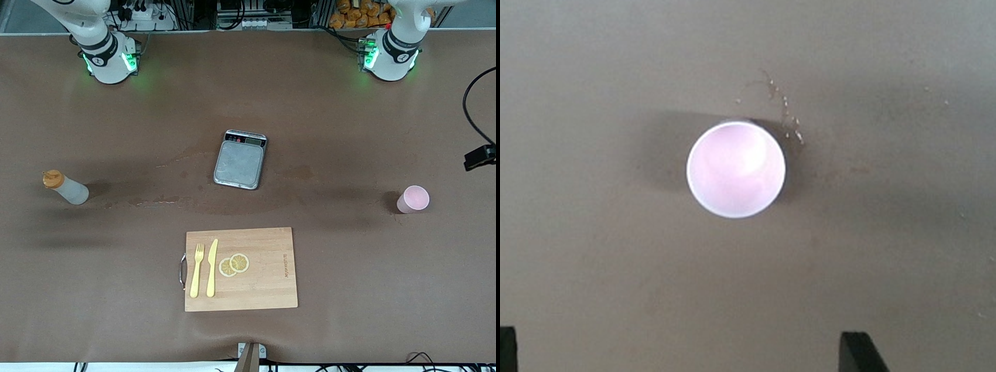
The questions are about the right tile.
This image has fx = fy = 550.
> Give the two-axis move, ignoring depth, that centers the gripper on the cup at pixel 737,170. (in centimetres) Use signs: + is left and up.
(-3.2, +1.8)
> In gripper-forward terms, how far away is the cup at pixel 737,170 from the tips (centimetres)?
33.7
